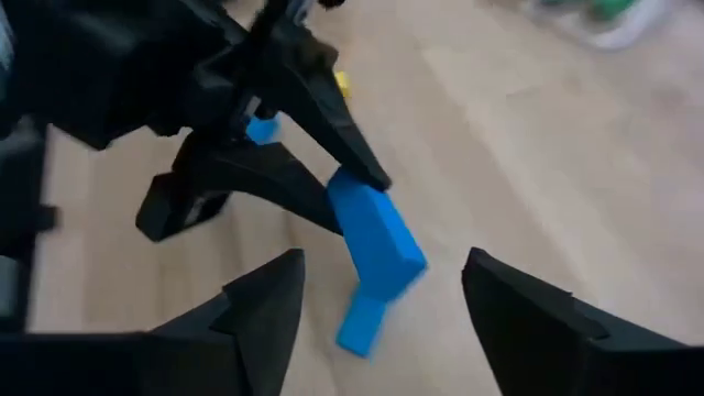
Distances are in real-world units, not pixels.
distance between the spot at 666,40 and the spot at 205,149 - 18.0 inches.
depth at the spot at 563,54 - 14.5 inches.
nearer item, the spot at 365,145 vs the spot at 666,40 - The spot at 365,145.
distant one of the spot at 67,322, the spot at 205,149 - The spot at 67,322.
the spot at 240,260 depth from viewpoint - 11.8 inches.
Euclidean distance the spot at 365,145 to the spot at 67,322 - 11.7 inches.
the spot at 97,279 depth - 12.0 inches.
